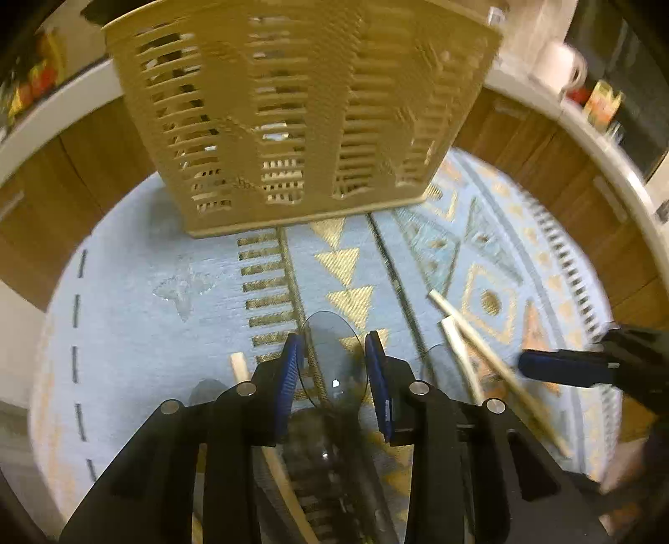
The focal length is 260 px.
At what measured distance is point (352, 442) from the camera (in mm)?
106

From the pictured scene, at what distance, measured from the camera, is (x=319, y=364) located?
12.3 centimetres

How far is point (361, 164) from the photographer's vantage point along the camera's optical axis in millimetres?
129

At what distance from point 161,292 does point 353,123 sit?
140 millimetres

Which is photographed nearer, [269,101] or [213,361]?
[269,101]

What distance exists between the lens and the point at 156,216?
5.96 inches

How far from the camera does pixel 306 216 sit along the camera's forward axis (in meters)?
0.155

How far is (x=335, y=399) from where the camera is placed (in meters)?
0.115

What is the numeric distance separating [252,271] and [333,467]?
4.44 inches

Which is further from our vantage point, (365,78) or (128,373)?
(128,373)

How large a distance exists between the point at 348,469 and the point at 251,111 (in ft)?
0.539

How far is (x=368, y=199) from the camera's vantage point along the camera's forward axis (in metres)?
0.158

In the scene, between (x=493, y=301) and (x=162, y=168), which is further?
(x=493, y=301)

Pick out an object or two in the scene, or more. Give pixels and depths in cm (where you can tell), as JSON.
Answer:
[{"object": "clear plastic spoon", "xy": [335, 368]}, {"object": "beige slotted utensil basket", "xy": [301, 105], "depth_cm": 8.9}, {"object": "white mug", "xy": [560, 67]}]

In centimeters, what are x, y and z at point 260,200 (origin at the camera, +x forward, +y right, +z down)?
(13.3, -4.0, -4.2)

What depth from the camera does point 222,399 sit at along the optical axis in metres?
0.070

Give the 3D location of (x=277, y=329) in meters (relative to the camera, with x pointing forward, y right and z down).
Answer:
(0.128, -0.029, 0.027)

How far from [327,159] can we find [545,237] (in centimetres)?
22.3
